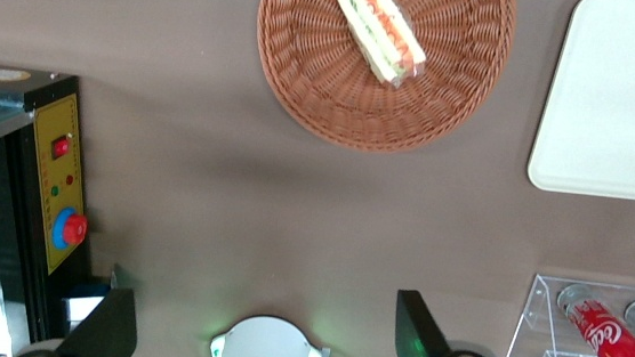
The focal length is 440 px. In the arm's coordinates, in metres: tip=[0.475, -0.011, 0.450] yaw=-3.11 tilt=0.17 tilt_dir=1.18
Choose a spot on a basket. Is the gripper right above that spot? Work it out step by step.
Basket: pixel (311, 75)
Going straight down, the gripper lands at: (314, 88)
Error right in the picture ~ -0.004 m
Error up in the picture ~ 0.016 m
Picture right, in the arm's axes = (cos(yaw), sin(yaw)) = (cos(-3.11), sin(-3.11)) = (-1.000, -0.032)
Picture up, in the arm's axes = (-sin(yaw), cos(yaw)) = (0.032, -1.000)
Move = error right * picture right + error up * picture up = -0.004 * (-1.000, -0.032) + 0.016 * (0.032, -1.000) = (0.005, -0.016) m
Target = tip + move = (0.475, -0.011) + (0.005, -0.016) = (0.480, -0.027) m
Distance to move = sqrt(0.005**2 + (-0.016)**2) = 0.017 m
Lined up (within 0.02 m)? 0.017 < 0.02, so yes
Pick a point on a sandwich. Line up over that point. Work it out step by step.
Sandwich: pixel (380, 23)
Going straight down, the gripper lands at: (314, 88)
Error right in the picture ~ 0.074 m
Error up in the picture ~ 0.085 m
Picture right, in the arm's axes = (cos(yaw), sin(yaw)) = (cos(-3.11), sin(-3.11)) = (-1.000, -0.032)
Picture up, in the arm's axes = (-sin(yaw), cos(yaw)) = (0.032, -1.000)
Move = error right * picture right + error up * picture up = 0.074 * (-1.000, -0.032) + 0.085 * (0.032, -1.000) = (-0.071, -0.087) m
Target = tip + move = (0.475, -0.011) + (-0.071, -0.087) = (0.404, -0.098) m
Distance to move = sqrt((-0.071)**2 + (-0.087)**2) = 0.112 m
Lined up to begin with (within 0.02 m)? 0.112 >= 0.02, so no
